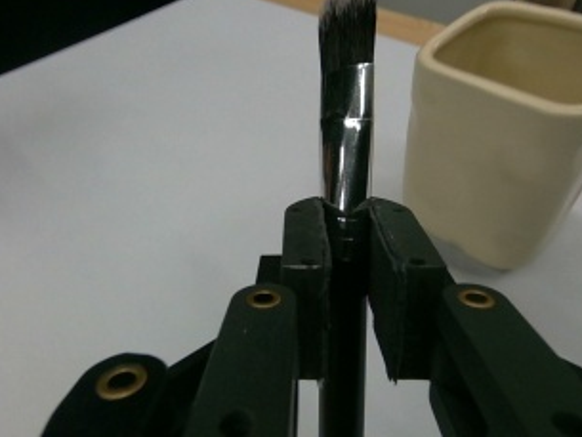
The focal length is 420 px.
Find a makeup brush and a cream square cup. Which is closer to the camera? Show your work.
Makeup brush: at (344, 151), depth: about 8.1 cm
Cream square cup: at (521, 124), depth: about 15.7 cm
Comparison: 8.1 < 15.7
Closer: makeup brush
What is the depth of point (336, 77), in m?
0.081
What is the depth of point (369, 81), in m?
0.081
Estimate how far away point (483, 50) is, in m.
0.220
